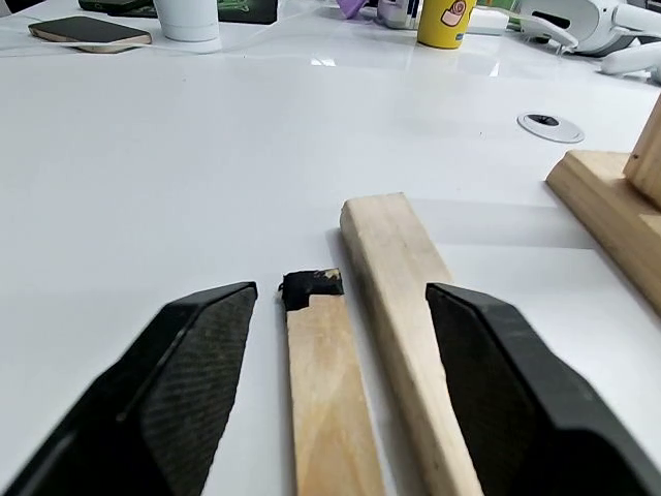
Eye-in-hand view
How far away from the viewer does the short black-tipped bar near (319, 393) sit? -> about 10.6 cm
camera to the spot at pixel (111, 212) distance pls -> about 17.0 cm
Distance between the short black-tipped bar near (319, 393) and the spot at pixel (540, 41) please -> about 69.9 cm
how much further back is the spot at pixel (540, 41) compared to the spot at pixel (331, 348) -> about 41.3 cm
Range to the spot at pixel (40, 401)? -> about 10.4 cm
